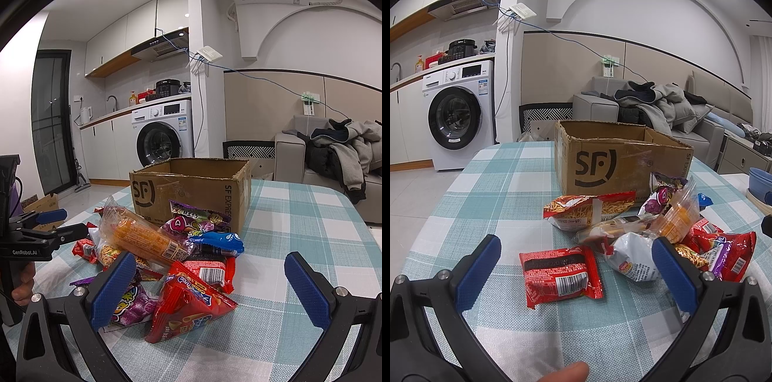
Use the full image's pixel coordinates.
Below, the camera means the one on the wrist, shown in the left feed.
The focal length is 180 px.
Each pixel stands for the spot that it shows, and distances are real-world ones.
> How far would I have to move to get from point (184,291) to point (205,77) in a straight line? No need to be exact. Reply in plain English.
Close to 5 feet.
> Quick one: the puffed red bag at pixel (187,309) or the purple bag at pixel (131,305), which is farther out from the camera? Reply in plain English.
It would be the purple bag.
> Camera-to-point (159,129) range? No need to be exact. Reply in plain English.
I'd say 5 feet.
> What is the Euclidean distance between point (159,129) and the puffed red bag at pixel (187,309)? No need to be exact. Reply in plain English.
I get 5 feet.
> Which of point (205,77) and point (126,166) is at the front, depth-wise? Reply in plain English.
Point (205,77).
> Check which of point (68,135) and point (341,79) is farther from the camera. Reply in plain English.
Point (68,135), it's more distant.
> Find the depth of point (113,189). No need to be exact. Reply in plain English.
Depth: 7 feet.
